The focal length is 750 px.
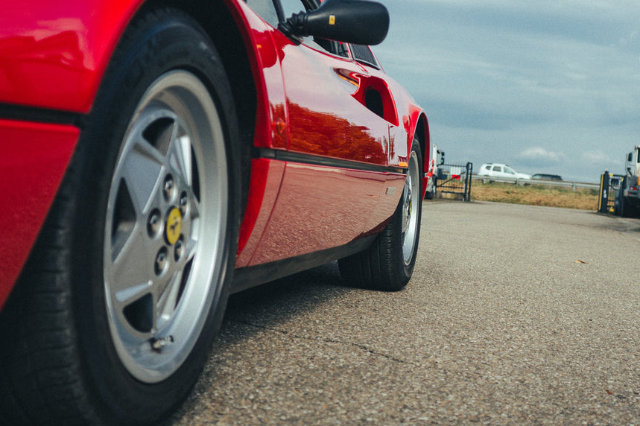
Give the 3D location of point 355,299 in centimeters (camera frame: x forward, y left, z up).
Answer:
(372, -18, -42)

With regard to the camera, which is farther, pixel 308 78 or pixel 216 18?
pixel 308 78

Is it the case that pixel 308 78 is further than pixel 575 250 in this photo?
No

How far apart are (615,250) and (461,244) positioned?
220cm

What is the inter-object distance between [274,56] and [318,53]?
0.54m

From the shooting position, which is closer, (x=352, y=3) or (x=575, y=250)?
(x=352, y=3)

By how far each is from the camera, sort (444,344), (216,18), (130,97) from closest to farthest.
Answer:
(130,97) < (216,18) < (444,344)

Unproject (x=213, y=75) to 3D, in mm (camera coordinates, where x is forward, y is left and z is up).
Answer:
(1688, 234, 306)

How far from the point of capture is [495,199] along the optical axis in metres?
30.7

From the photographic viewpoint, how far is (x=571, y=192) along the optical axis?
45590 mm

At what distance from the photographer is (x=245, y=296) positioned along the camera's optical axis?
11.6ft

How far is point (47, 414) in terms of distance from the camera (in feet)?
4.50

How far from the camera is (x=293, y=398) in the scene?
6.63ft

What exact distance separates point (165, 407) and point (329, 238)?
1261mm

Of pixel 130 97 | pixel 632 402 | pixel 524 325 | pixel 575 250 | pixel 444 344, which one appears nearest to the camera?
pixel 130 97

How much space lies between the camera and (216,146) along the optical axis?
1791mm

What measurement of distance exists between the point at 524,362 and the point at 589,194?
1774 inches

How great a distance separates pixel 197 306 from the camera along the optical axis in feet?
5.97

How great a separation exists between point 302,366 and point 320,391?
10.2 inches

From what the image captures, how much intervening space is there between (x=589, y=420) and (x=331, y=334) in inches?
42.9

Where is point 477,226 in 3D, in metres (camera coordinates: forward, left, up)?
(11.05, -2.34, -0.20)

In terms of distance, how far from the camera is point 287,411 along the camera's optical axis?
191 cm

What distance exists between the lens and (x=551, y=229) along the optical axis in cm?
1216
